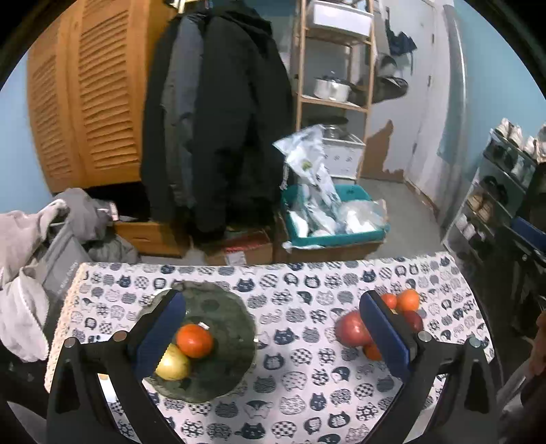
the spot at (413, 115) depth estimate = 51.5 in
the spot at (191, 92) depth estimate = 17.3 in
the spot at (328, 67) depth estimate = 30.8 in
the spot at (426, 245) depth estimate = 44.1 in
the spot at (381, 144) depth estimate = 59.9 in
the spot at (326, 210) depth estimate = 26.4 in
